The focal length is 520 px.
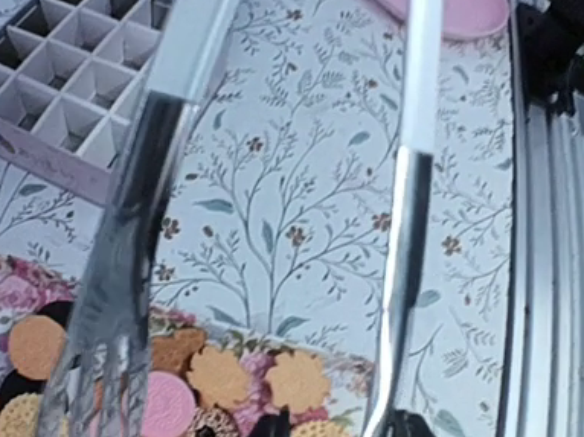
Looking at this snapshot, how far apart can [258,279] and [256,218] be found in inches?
1.97

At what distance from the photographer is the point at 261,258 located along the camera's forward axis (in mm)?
384

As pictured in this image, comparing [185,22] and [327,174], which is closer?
[185,22]

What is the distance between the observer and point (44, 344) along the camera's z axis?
298 mm

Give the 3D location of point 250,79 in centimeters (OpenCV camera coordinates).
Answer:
(-3.9, -12.7, 46.5)

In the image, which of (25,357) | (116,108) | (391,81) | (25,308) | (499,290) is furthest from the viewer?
(391,81)

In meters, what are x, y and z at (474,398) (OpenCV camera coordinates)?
(0.134, 0.138, 0.359)

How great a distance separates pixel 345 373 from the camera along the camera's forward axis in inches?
13.76

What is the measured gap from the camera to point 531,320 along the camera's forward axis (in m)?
0.400

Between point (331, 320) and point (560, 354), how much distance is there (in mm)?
200

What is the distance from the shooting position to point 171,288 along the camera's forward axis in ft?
1.179

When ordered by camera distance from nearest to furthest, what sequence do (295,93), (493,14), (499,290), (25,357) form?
(25,357)
(499,290)
(295,93)
(493,14)

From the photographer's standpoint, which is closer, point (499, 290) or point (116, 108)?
point (116, 108)

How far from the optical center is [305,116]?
1.493 ft

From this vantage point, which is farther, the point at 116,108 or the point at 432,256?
the point at 432,256

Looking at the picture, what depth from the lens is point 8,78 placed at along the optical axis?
358 mm

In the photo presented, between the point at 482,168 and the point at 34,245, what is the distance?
1.293 ft

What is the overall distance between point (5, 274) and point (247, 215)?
18.8 centimetres

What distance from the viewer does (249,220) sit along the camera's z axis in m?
0.396

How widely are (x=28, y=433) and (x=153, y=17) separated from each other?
0.344 m

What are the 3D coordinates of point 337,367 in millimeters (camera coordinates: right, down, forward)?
(30, 103, 348)

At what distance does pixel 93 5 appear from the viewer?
41.3 cm

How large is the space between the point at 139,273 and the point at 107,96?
0.339 meters
